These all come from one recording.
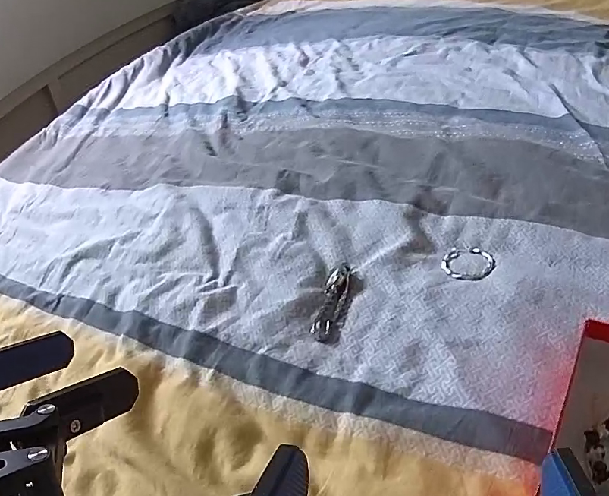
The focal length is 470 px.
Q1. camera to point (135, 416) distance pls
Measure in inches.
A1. Point (135, 416) has a depth from the camera of 12.1 inches.

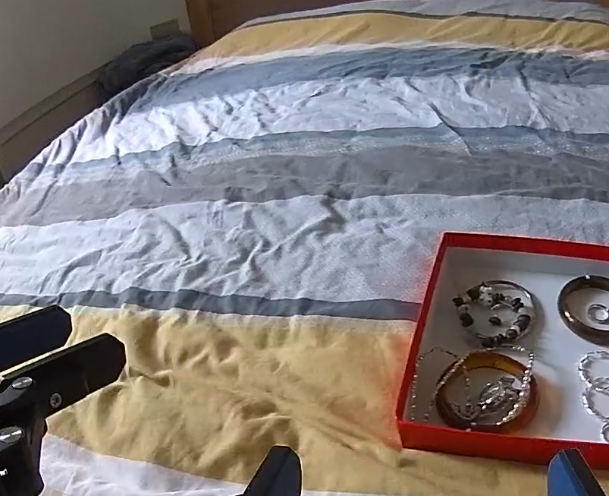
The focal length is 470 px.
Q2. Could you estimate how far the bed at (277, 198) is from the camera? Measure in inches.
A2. The bed at (277, 198) is at a depth of 24.3 inches.

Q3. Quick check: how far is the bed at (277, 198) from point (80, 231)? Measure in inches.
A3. The vector from the bed at (277, 198) to point (80, 231) has a length of 13.6 inches.

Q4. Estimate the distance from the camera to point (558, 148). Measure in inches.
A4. Along the camera's viewing axis, point (558, 148) is 24.0 inches out.

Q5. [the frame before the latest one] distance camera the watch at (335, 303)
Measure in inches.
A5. The depth at the watch at (335, 303) is 13.8 inches.

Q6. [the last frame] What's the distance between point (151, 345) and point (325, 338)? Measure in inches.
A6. From point (151, 345) to point (325, 338) it is 6.9 inches.

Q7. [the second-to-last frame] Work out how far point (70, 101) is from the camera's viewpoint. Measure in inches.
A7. From the lens, point (70, 101) is about 64.1 inches away.

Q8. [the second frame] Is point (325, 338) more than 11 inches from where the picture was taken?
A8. yep

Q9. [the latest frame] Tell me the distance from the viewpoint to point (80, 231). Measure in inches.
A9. Point (80, 231) appears at a camera distance of 27.8 inches.

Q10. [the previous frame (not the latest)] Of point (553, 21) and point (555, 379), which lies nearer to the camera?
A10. In the depth comparison of point (553, 21) and point (555, 379), the closer one is point (555, 379).

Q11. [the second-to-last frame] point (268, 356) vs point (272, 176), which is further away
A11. Comparing how far point (268, 356) and point (272, 176) are from the camera, the farther is point (272, 176).

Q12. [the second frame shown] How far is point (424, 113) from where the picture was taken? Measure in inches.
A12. Point (424, 113) has a depth from the camera of 31.5 inches.

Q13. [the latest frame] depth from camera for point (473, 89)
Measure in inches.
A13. In camera coordinates, point (473, 89) has a depth of 35.2 inches.

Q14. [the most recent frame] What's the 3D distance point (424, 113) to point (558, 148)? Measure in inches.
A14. A string stretched from point (424, 113) to point (558, 148) would measure 10.4 inches.

